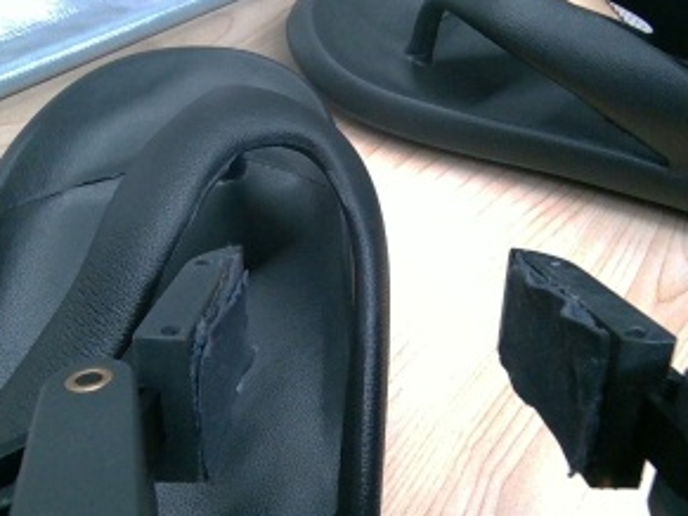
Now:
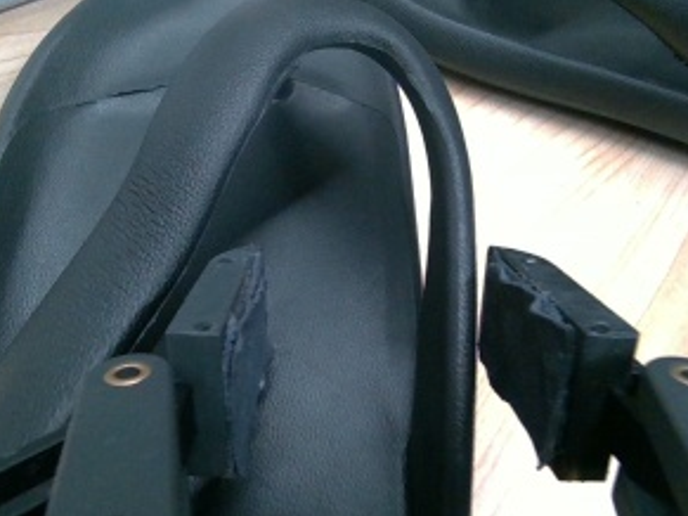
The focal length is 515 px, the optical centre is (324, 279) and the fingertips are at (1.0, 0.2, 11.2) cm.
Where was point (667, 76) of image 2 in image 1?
[603, 137]
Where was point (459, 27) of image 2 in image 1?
[405, 99]
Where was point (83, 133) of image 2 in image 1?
[50, 223]
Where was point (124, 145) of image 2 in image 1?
[87, 232]
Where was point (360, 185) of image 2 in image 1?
[306, 260]
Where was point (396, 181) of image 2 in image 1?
[338, 255]
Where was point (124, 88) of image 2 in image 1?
[89, 178]
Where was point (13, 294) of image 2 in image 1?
out of view
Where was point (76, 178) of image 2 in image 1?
[42, 267]
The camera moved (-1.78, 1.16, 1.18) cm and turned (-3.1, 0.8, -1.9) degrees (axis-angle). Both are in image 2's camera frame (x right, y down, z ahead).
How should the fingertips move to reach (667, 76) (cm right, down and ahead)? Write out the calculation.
In image 1: (603, 137)
Lens distortion: small
Corrected for the turn = (603, 137) rotated by (3.1, -0.8, 1.9) degrees = (603, 117)
Parallax in x = 603 − 667 = -64 px
Pixels from centre = 603 − 324 = 279 px
Depth = (focal length × move right − pixels from centre × move ahead) ÷ parallax = (515 × (-1.78) − 279 × 1.18) ÷ (-64) = (-916.7 − 329.22) ÷ (-64) = -1245.92 ÷ (-64) = 19.5 cm
Right of the camera ≈ 13.2 cm
Down from the camera ≈ -7.8 cm
Offset = (right, down, depth) − fingertips = (13.2, -7.8, 19.5) − (1.0, 0.2, 11.2) = (12.2, -8.0, 8.3) cm
Between the fingers? no
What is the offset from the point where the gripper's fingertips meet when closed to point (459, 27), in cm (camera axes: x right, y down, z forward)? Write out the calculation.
In image 1: (405, 99)
Lens distortion: small
Corrected for the turn = (405, 99) rotated by (3.1, -0.8, 1.9) degrees = (406, 70)
Parallax in x = 406 − 459 = -53 px
Pixels from centre = 406 − 324 = 82 px
Depth = (focal length × move right − pixels from centre × move ahead) ÷ parallax = (515 × (-1.78) − 82 × 1.18) ÷ (-53) = (-916.7 − 96.76) ÷ (-53) = -1013.46 ÷ (-53) = 19.1 cm
Right of the camera = (x − centre x) × depth ÷ focal length = (459 − 324) × 19.1 ÷ 515 = 5.0 cm
Down from the camera = (y − centre y) × depth ÷ focal length = (27 − 279) × 19.1 ÷ 515 = -9.3 cm
Offset = (right, down, depth) − fingertips = (5.0, -9.3, 19.1) − (1.0, 0.2, 11.2) = (4.0, -9.5, 7.9) cm
Between the fingers? no
